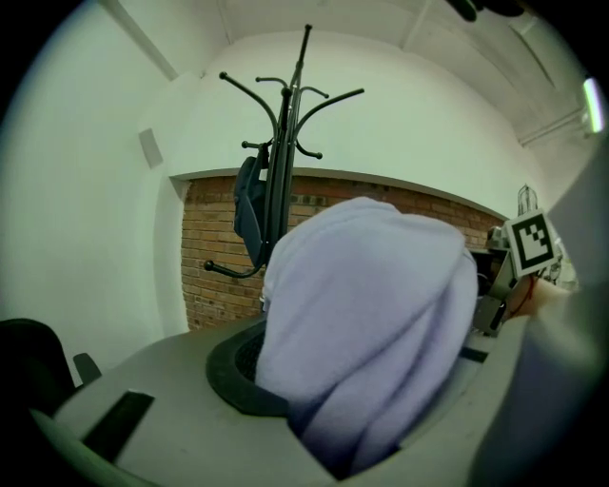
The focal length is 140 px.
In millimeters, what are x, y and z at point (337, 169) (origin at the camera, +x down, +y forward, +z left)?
(-316, 580, -135)

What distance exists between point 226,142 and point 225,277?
0.726 metres

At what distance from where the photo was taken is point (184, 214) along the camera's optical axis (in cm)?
75.1

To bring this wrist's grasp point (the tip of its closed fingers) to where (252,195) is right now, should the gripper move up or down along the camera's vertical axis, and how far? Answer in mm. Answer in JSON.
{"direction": "up", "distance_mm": 153}

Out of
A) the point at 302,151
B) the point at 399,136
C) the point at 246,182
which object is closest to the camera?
the point at 246,182

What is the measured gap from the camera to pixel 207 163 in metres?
0.590

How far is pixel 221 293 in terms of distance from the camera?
741mm

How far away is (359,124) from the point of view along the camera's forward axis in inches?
22.55

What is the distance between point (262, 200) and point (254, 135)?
535 mm

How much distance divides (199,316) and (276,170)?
101.5cm

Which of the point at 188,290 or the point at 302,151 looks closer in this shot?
the point at 302,151

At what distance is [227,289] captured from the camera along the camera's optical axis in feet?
2.424

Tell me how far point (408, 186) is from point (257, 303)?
102.3 centimetres

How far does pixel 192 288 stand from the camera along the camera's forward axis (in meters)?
0.750

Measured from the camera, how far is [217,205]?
0.741 m

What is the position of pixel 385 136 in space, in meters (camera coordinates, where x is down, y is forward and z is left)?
(-0.531, 0.570, -0.398)

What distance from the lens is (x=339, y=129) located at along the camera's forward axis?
1.889 feet

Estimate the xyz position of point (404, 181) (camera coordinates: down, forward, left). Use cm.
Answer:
(-29.0, 57.6, -46.9)

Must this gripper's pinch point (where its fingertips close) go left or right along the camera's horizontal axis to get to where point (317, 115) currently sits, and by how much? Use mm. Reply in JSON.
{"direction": "right", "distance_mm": 46}

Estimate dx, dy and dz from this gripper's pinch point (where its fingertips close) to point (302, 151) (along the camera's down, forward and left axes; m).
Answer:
(-0.296, 0.237, 0.019)

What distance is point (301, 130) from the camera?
580 mm

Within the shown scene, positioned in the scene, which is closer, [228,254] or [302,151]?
[302,151]

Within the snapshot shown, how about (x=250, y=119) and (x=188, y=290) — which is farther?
(x=188, y=290)

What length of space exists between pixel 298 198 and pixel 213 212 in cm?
50.1

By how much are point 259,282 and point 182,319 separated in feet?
2.205

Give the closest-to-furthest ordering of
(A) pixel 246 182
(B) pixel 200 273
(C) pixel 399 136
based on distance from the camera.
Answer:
1. (A) pixel 246 182
2. (C) pixel 399 136
3. (B) pixel 200 273

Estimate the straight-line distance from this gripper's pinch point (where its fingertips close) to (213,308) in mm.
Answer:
929
